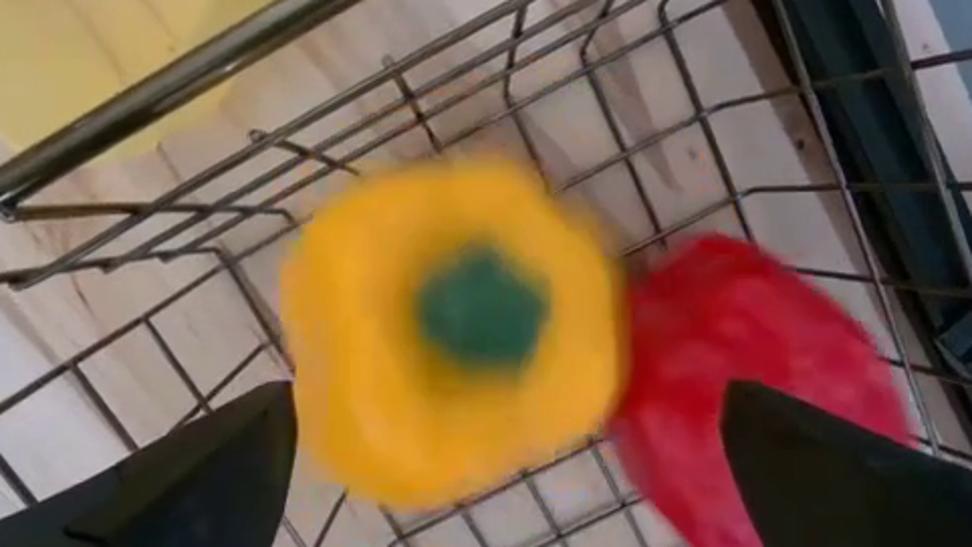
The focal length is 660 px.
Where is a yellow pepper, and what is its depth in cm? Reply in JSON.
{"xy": [452, 283], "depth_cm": 13.2}
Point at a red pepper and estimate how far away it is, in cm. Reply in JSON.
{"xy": [731, 323], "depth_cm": 15.4}
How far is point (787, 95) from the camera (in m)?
0.20
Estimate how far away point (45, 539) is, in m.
0.06
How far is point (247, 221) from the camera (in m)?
0.20
